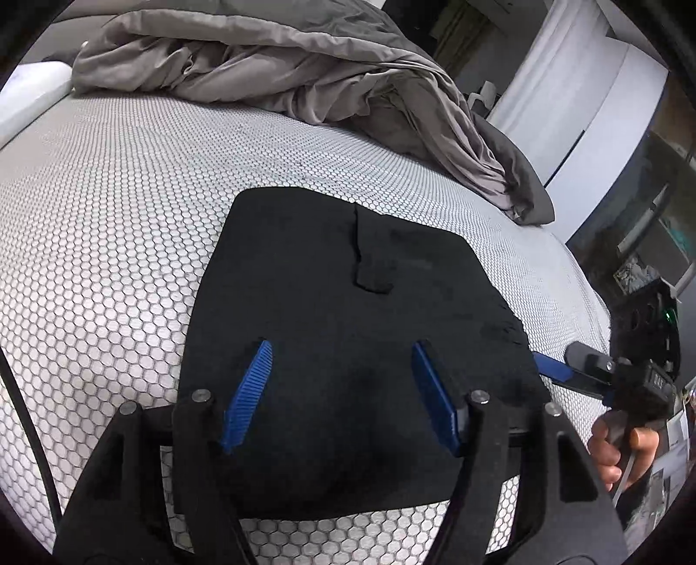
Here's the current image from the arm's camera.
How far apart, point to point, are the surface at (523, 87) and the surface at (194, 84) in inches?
112.0 inches
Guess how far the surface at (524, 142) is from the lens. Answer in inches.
79.5 inches
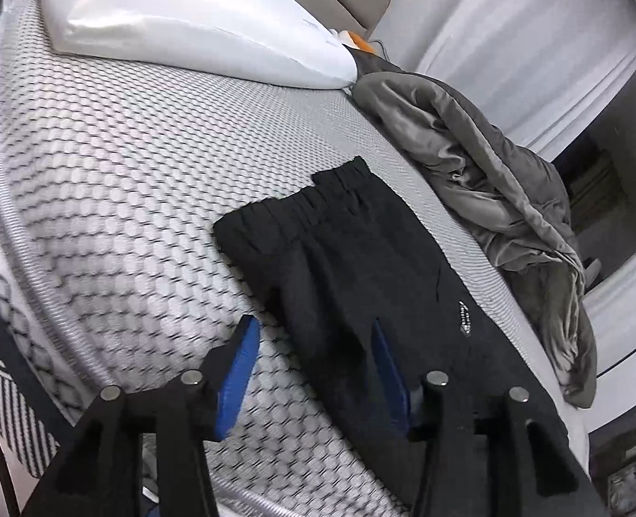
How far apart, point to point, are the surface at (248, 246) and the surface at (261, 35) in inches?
13.8 inches
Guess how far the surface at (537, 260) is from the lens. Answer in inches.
26.2 inches
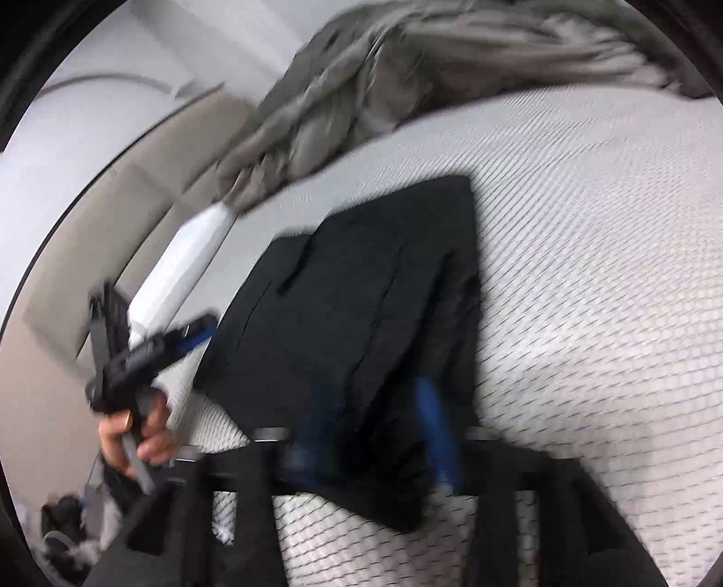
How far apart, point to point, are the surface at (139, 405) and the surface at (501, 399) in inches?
12.1 inches
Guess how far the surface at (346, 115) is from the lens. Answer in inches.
21.9 inches
